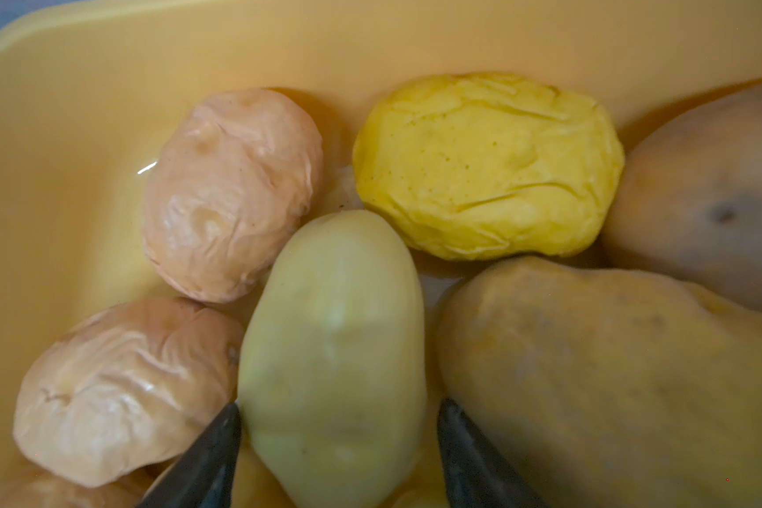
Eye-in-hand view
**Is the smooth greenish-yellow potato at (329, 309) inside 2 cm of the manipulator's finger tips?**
No.

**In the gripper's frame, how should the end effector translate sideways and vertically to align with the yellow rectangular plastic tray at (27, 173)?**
Left: 12.9 cm / up: 6.0 cm.

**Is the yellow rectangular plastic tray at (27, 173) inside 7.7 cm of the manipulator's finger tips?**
No.

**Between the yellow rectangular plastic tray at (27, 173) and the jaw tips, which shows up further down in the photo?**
The jaw tips.

